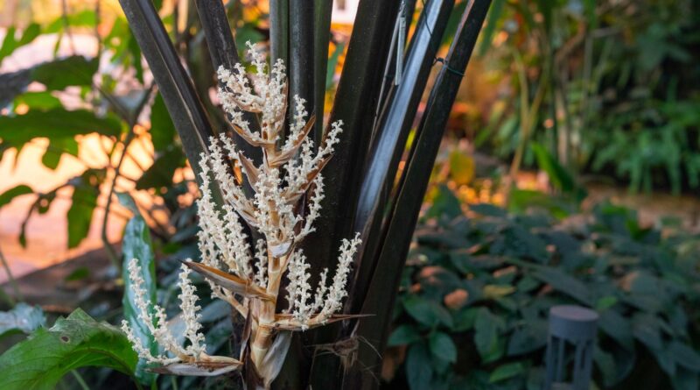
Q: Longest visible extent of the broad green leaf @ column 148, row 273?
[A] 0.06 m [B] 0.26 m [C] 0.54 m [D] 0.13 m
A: [B] 0.26 m
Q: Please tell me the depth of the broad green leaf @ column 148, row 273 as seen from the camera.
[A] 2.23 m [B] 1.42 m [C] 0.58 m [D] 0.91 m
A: [B] 1.42 m
